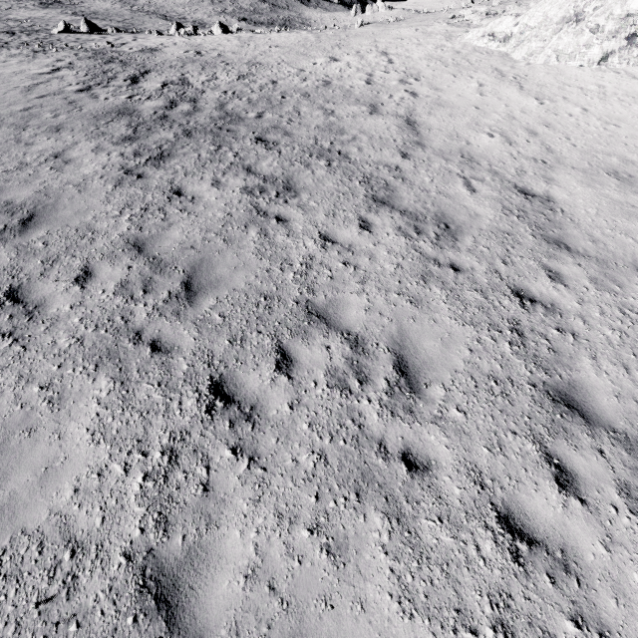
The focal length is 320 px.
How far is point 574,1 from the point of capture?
14344mm

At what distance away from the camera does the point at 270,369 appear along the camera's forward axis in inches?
195

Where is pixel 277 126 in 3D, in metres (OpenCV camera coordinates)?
(-1.49, -6.96, 11.51)

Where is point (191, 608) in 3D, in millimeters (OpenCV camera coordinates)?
(-1275, 2906, 3201)

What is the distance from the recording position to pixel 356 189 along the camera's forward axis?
338 inches

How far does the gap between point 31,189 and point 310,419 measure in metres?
8.65

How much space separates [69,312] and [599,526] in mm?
8138

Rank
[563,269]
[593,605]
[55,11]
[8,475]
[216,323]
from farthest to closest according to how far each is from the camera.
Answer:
[55,11] → [563,269] → [216,323] → [8,475] → [593,605]

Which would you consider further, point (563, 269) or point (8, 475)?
point (563, 269)

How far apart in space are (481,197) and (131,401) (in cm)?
913

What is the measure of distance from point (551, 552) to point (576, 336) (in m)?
3.64

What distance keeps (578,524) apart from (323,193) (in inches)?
312

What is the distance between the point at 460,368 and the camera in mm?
5148

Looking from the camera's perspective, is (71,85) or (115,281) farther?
(71,85)

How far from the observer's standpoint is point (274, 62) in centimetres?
1953

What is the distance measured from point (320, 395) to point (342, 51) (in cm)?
2442

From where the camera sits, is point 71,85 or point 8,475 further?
point 71,85

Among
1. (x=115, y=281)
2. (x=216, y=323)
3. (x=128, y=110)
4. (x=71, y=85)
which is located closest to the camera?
(x=216, y=323)

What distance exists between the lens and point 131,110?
1207cm

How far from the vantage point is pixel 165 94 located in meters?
14.0

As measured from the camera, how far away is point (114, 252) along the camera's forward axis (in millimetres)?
6367

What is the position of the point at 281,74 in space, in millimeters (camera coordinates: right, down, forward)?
(-2025, -13258, 17281)

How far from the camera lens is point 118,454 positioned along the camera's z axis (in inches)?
158
